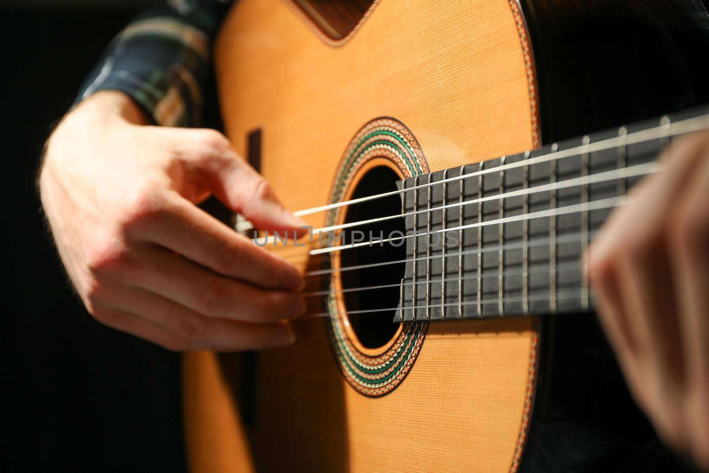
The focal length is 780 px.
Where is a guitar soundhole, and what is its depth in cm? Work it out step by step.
Pixel: (374, 255)
Opposite edges: (371, 347), (379, 166)
Size in the image = √((379 - 371)² + (347 - 166)²) = 181 px
True size ≈ 8.5 cm
Distance from the camera = focal length · true size / size in the image = 780 · 8.5 / 181 = 36.6 cm
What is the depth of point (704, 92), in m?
0.281
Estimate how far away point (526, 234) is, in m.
0.257
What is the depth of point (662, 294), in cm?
21.2
